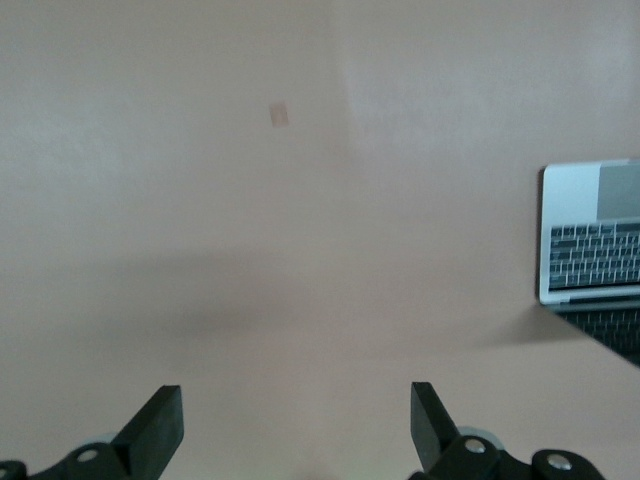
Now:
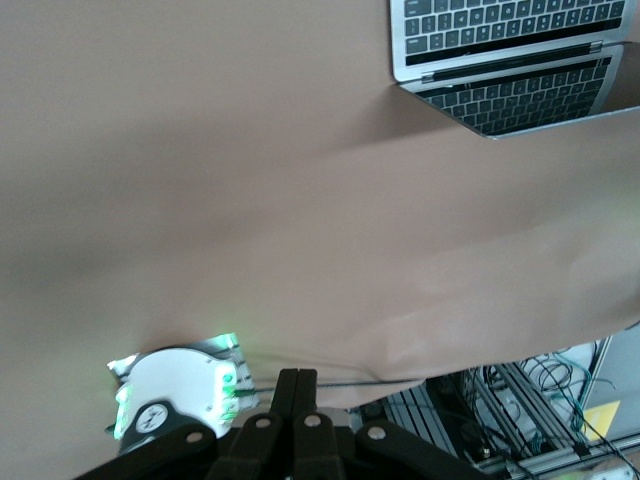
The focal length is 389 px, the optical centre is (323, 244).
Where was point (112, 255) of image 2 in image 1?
[297, 402]
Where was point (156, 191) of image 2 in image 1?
[346, 358]
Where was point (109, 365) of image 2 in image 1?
out of view
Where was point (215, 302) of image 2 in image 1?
[362, 458]
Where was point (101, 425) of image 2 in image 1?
out of view
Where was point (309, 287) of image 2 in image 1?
hidden
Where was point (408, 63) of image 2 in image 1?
[550, 291]
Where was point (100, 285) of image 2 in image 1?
[279, 425]
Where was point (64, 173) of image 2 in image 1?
[289, 336]
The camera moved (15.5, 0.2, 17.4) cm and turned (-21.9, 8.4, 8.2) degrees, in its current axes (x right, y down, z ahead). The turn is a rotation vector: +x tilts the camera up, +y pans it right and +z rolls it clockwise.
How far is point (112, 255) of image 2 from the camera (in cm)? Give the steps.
Match in image 1: (297, 402)
Lens distortion: small
With the camera's turn undone = (297, 402) rotated by (21.9, -8.4, -8.2) degrees = (254, 253)
Parallax in x = 254 - 112 = 142 px
Pixels from centre = 254 - 323 = -69 px
Depth = (focal length × move right - pixels from centre × move ahead) / parallax = (389 × 15.5 - (-69) × 17.4) / 142 = (6029.5 - (-1200.6)) / 142 = 7230.1 / 142 = 50.9 cm
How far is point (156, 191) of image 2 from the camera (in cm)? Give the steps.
Match in image 1: (346, 358)
Lens distortion: small
With the camera's turn undone = (346, 358) rotated by (21.9, -8.4, -8.2) degrees = (294, 206)
Parallax in x = 294 - 156 = 138 px
Pixels from centre = 294 - 323 = -29 px
Depth = (focal length × move right - pixels from centre × move ahead) / parallax = (389 × 15.5 - (-29) × 17.4) / 138 = (6029.5 - (-504.6)) / 138 = 6534.1 / 138 = 47.3 cm
